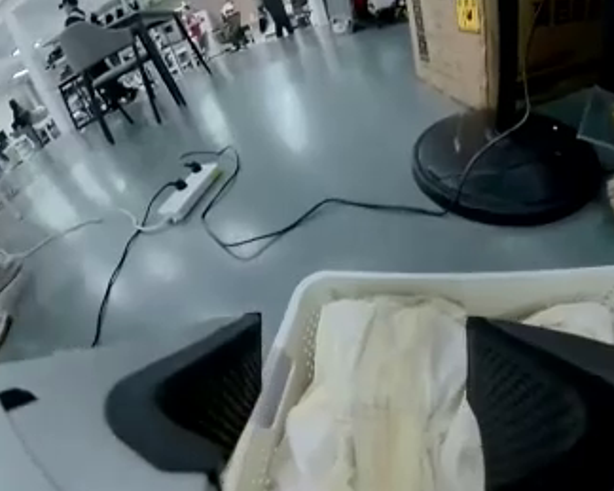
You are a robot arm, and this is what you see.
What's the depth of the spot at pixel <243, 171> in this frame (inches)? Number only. 34.4
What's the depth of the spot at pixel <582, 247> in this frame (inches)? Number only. 13.5
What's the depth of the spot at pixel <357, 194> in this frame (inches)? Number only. 24.5
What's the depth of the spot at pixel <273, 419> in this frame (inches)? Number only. 11.1
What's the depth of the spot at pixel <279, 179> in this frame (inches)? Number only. 30.4
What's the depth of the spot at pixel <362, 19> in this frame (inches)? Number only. 91.1
